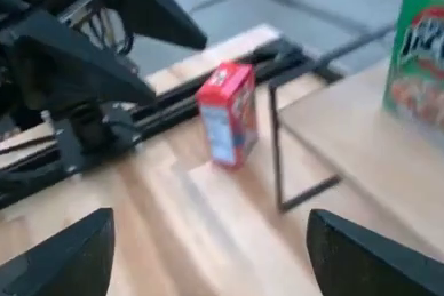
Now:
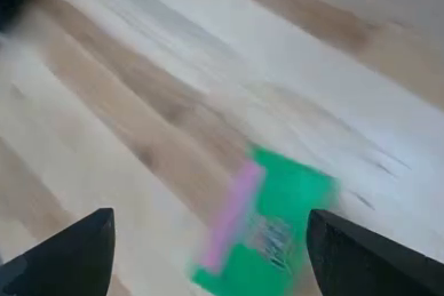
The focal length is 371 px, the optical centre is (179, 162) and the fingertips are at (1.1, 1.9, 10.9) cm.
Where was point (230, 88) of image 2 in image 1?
out of view
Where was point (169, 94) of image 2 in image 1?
[191, 282]
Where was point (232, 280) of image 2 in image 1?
out of view
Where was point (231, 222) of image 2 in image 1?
out of view
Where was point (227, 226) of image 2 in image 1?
out of view
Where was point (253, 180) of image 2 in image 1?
out of view
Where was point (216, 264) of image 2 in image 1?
out of view
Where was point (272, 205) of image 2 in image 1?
out of view
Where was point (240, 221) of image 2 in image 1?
out of view
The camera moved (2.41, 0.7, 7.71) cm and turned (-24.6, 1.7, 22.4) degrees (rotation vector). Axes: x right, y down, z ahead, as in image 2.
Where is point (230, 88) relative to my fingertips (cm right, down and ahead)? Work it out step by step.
Same point in image 1: out of view, so can't triangulate
Depth ≈ 32.5 cm
Right of the camera = (x - centre x) × depth / focal length = (230 - 179) × 32.5 / 371 = 4.5 cm
Down from the camera = (y - centre y) × depth / focal length = (88 - 162) × 32.5 / 371 = -6.5 cm
Offset = (right, down, depth) - fingertips = (4.5, -6.5, 32.5) - (1.1, 1.9, 10.9) = (3.4, -8.4, 21.6) cm
If I closed now, would that point be between the fingertips? no
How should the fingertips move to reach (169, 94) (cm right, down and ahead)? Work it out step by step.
Same point in image 1: (191, 282)
Lens distortion: small
Corrected for the turn = (191, 282) rotated by (24.6, -1.7, -22.4) degrees = (192, 112)
Disparity in x = 192 - 169 = 23 px
Pixels from centre = 192 - 179 = 13 px
Depth = (focal length × move right - pixels from centre × move ahead) / disparity = (371 × 2.41 - 13 × 7.71) / 23 = (894.11 - 100.23) / 23 = 793.88 / 23 = 34.5 cm
Right of the camera = (x - centre x) × depth / focal length = (169 - 179) × 34.5 / 371 = -0.9 cm
Down from the camera = (y - centre y) × depth / focal length = (94 - 162) × 34.5 / 371 = -6.3 cm
Offset = (right, down, depth) - fingertips = (-0.9, -6.3, 34.5) - (1.1, 1.9, 10.9) = (-2.0, -8.2, 23.6) cm
If I closed now, would that point be between the fingertips? no
